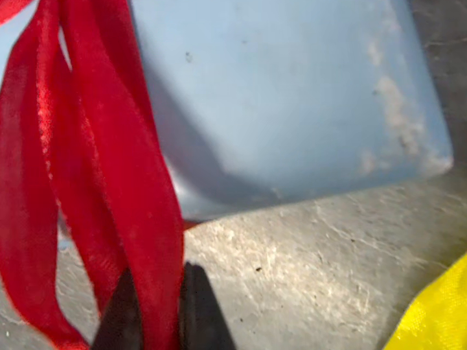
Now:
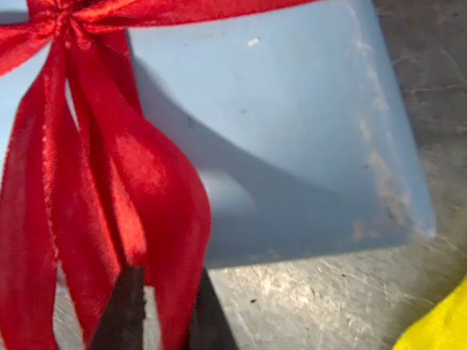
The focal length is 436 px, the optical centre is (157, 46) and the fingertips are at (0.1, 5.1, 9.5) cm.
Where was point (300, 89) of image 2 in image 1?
[305, 14]
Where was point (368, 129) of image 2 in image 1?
[378, 52]
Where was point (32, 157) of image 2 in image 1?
[26, 111]
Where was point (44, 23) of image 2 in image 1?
out of view
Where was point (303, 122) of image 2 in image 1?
[308, 49]
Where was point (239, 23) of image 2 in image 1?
out of view
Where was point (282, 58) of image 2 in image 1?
out of view
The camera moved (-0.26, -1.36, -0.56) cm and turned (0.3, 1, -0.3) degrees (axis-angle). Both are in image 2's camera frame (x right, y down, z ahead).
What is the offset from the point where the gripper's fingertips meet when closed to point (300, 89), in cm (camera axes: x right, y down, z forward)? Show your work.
Match in image 1: (305, 14)
Lens distortion: small
With the camera's turn undone = (305, 14) rotated by (-0.3, -1, 0.3) degrees = (297, 17)
Parallax in y = 17 − 89 = -72 px
Pixels from centre = 17 − 46 = -29 px
Depth = (focal length × move down − pixels from centre × move ahead) / parallax = (436 × (-1.36) − (-29) × (-0.56)) / (-72) = (-592.96 − 16.24) / (-72) = -609.2 / (-72) = 8.5 cm
Right of the camera = (x − centre x) × depth / focal length = (300 − 157) × 8.5 / 436 = 2.8 cm
Down from the camera = (y − centre y) × depth / focal length = (89 − 46) × 8.5 / 436 = 0.8 cm
Offset = (right, down, depth) − fingertips = (2.8, 0.8, 8.5) − (0.1, 5.1, 9.5) = (2.7, -4.3, -1.0) cm
Would closing now pinch that exact spot? no
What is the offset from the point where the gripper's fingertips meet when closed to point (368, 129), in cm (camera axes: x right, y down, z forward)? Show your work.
Match in image 1: (378, 52)
Lens distortion: small
With the camera's turn undone = (378, 52) rotated by (-0.3, -1, 0.3) degrees = (368, 55)
Parallax in y = 55 − 129 = -74 px
Pixels from centre = 55 − 46 = 9 px
Depth = (focal length × move down − pixels from centre × move ahead) / parallax = (436 × (-1.36) − 9 × (-0.56)) / (-74) = (-592.96 − (-5.04)) / (-74) = -587.92 / (-74) = 7.9 cm
Right of the camera = (x − centre x) × depth / focal length = (368 − 157) × 7.9 / 436 = 3.8 cm
Down from the camera = (y − centre y) × depth / focal length = (129 − 46) × 7.9 / 436 = 1.5 cm
Offset = (right, down, depth) − fingertips = (3.8, 1.5, 7.9) − (0.1, 5.1, 9.5) = (3.7, -3.6, -1.6) cm
Would closing now pinch that exact spot? no
